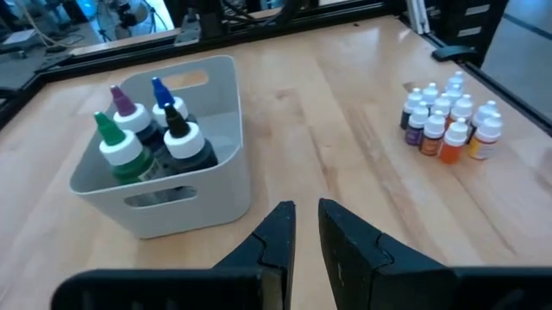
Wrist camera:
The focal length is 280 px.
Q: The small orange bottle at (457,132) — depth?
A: 25.2 centimeters
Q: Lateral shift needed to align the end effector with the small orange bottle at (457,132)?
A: 15.2 centimeters to the right
